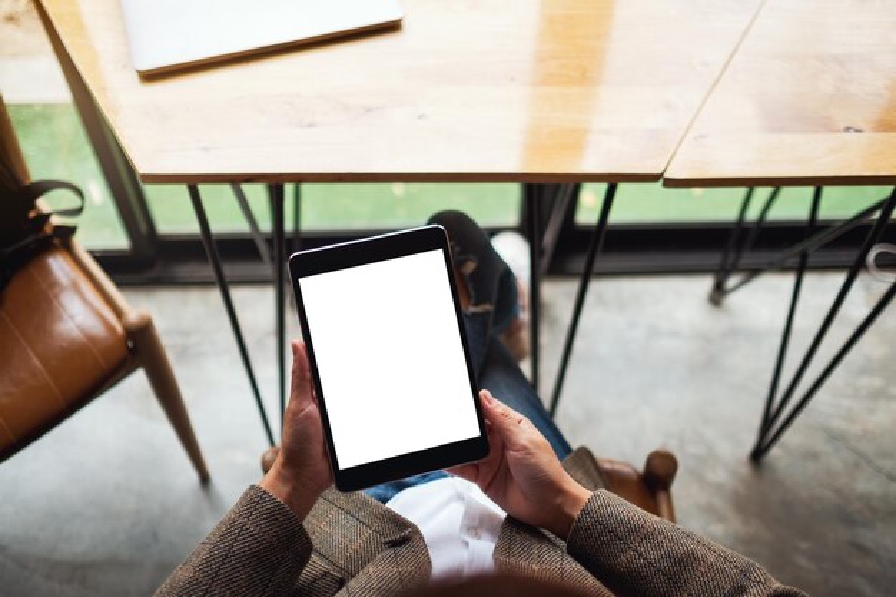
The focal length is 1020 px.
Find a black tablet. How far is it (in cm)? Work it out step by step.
Location: (390, 355)
Edge pixels: (367, 241), (412, 473)
Apparent size = √((412 − 367)² + (473 − 241)²) = 236 px
True size ≈ 19.5 cm
Depth = focal length × true size / apparent size = 1020 × 19.5 / 236 = 84.3 cm
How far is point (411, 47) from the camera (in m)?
0.98
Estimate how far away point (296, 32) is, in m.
0.96
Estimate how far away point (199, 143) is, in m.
0.90
